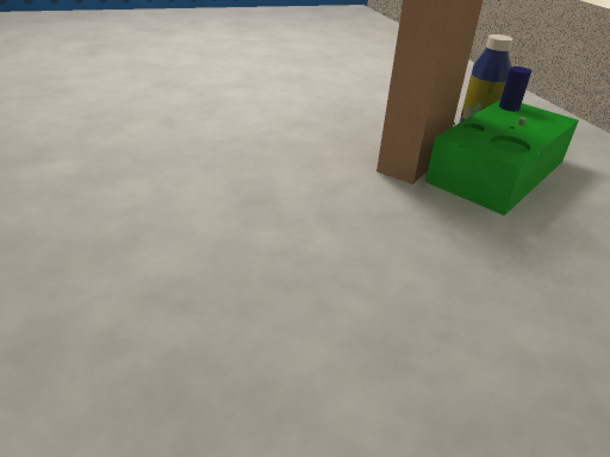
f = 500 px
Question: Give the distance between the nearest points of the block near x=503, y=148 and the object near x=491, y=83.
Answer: 1.1cm

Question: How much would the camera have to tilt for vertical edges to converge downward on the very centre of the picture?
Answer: 55 degrees

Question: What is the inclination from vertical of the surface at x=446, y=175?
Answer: 0 degrees

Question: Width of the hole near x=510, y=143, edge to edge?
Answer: 4.2cm

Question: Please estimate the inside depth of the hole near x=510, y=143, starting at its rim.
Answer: 0.6cm

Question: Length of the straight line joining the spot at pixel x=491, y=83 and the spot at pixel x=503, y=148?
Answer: 15.5cm

